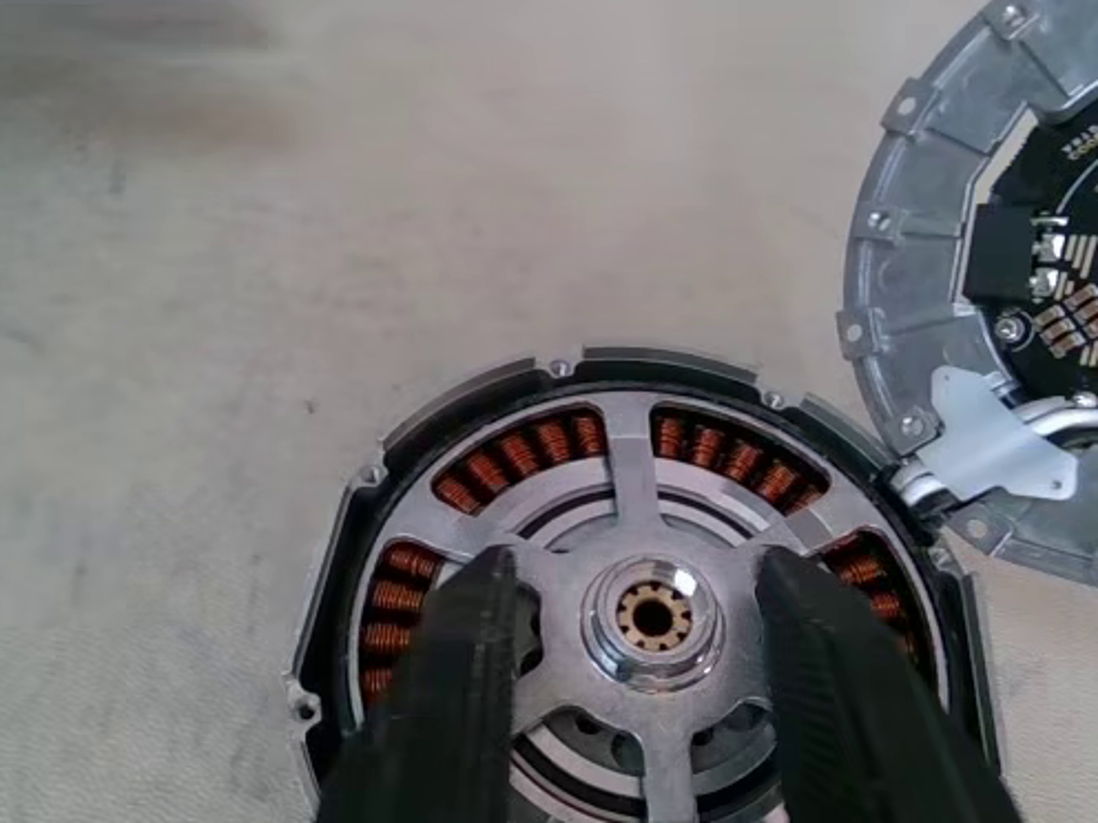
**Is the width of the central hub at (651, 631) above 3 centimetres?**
No

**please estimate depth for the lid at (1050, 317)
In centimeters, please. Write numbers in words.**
Eleven centimetres

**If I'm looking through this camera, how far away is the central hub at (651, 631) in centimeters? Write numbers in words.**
Ten centimetres

